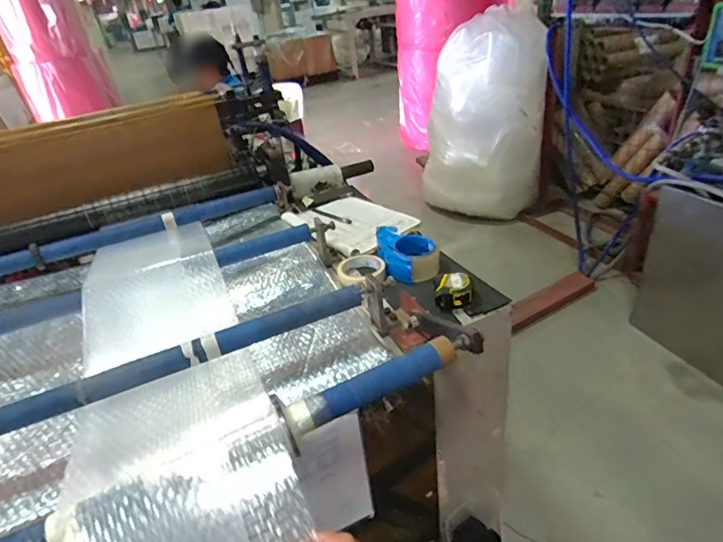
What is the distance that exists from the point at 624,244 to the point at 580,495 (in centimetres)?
125.1

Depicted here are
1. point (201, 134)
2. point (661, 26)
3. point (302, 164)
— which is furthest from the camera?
point (661, 26)

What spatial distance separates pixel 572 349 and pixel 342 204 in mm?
1077

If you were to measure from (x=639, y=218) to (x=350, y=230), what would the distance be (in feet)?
7.006

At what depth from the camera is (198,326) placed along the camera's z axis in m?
0.740

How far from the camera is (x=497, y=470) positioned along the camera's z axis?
3.413ft

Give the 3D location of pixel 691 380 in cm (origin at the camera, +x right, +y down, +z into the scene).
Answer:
(111.7, 37.2, 159.5)

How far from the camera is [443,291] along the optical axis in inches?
31.26

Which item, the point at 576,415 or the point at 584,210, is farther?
the point at 584,210

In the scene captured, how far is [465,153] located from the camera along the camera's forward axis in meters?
2.533

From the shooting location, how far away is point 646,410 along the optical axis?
1.573m

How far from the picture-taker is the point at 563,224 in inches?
97.49

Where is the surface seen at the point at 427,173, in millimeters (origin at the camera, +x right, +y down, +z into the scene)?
(373, -550, 2648)

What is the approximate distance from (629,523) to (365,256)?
100.3 cm

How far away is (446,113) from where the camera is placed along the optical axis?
253.2cm

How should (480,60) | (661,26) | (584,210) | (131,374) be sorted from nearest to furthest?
1. (131,374)
2. (661,26)
3. (480,60)
4. (584,210)

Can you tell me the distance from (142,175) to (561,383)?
1.521m

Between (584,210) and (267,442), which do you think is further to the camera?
(584,210)

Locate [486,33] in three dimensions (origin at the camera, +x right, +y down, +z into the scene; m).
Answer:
(0.597, -1.133, 2.241)

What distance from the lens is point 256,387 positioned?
0.708m

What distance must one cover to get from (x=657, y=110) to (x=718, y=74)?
577 millimetres

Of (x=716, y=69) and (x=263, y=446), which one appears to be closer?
(x=263, y=446)

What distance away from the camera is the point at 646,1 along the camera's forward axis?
1786 mm
